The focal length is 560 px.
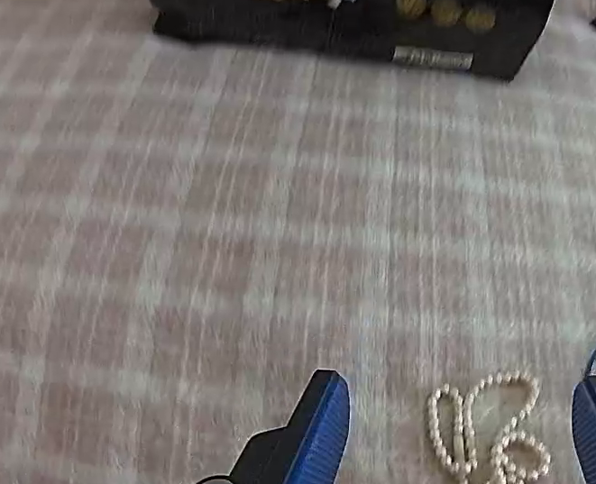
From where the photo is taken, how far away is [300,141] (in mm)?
283

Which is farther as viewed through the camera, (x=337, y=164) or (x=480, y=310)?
(x=337, y=164)

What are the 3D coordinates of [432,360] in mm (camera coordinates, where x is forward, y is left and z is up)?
(225, -55, -50)

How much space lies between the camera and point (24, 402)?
212mm

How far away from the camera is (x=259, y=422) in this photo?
0.21 m

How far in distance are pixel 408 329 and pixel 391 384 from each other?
0.03m

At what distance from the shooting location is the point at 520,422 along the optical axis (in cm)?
20.9

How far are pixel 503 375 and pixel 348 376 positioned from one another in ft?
0.22

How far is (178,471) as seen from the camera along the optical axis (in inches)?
7.88

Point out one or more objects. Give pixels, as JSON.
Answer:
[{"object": "pearl necklace", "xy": [488, 470]}]

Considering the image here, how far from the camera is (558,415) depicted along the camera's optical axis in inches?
8.27

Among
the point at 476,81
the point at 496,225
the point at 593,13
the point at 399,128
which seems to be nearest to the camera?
the point at 496,225

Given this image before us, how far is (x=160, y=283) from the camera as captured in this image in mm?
241

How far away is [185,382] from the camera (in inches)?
8.63

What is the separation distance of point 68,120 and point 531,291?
0.855ft

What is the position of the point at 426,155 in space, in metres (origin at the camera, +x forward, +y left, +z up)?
(0.282, -0.066, 0.045)

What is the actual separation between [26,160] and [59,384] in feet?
0.41

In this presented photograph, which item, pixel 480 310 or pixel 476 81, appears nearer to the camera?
pixel 480 310
